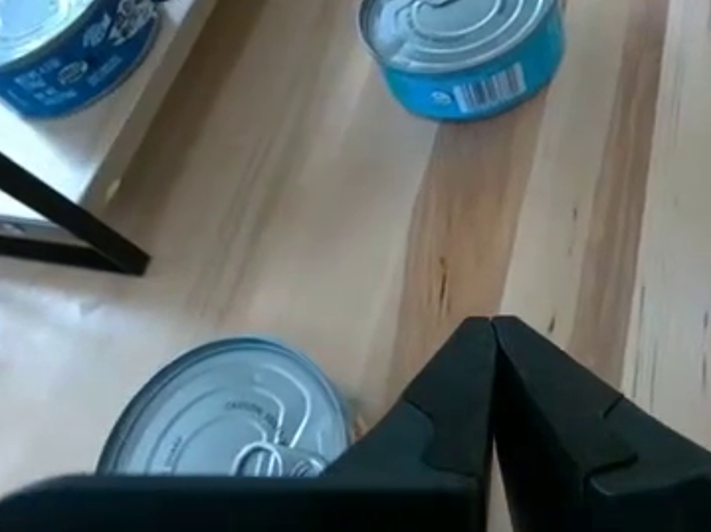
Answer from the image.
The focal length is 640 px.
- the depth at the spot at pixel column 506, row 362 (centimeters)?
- about 8.5 cm
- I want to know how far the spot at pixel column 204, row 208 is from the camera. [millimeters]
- about 299 mm
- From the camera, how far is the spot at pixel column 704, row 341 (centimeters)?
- about 19.1 cm
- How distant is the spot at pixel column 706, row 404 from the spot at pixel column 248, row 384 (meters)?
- about 0.142 m
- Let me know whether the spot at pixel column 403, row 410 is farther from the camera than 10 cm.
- nope
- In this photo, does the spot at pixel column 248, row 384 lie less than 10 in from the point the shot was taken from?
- yep
